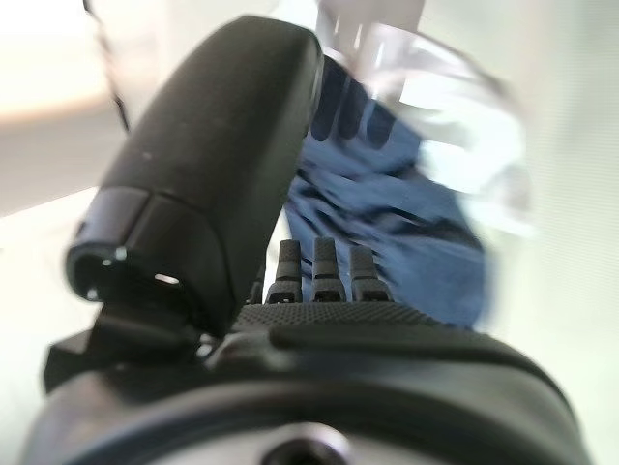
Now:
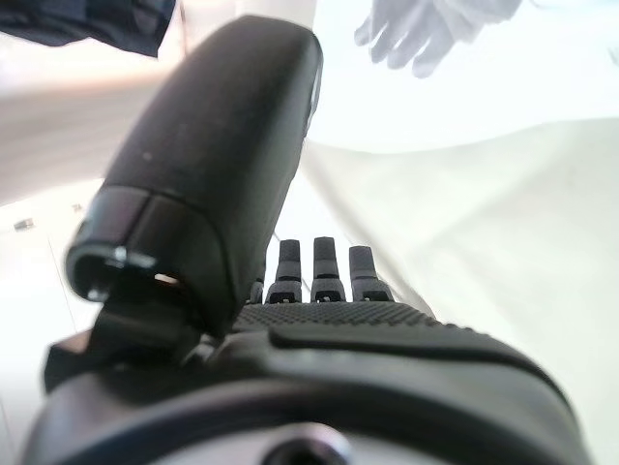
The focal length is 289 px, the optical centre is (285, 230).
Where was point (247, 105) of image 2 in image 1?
on the gripper
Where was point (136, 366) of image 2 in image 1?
on the gripper
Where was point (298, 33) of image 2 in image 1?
on the gripper
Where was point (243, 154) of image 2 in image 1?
on the gripper
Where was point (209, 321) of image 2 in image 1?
on the gripper
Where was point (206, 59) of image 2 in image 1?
on the gripper
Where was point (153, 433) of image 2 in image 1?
on the gripper
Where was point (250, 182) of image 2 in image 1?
on the gripper
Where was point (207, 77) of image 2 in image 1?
on the gripper
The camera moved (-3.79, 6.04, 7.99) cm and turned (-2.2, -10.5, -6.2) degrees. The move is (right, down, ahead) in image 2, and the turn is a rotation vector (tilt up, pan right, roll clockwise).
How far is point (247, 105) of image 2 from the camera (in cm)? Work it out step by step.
Match in image 1: it moves with the camera, so can't triangulate
Depth ≈ 6.4 cm
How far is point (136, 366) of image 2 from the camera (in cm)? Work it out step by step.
Match in image 1: it moves with the camera, so can't triangulate
Depth ≈ 5.3 cm
